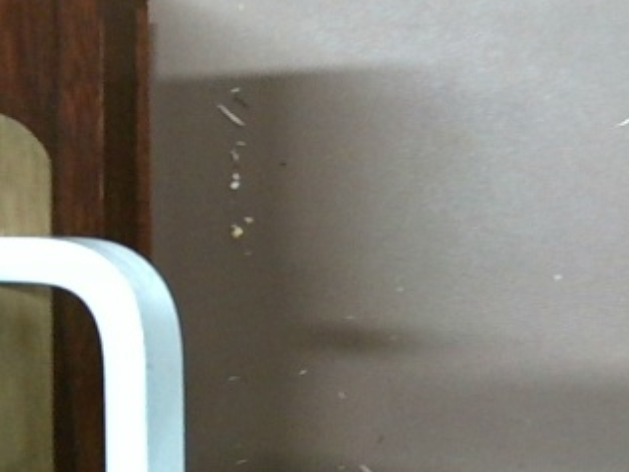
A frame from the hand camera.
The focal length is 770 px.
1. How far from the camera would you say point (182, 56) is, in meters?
The camera is 0.294 m from point (182, 56).
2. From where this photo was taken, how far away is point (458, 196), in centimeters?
About 26.0 cm.
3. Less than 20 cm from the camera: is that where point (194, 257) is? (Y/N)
N.
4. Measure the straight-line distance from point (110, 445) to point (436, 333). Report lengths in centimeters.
That's roughly 15.5 cm.
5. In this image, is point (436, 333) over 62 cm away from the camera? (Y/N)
N.
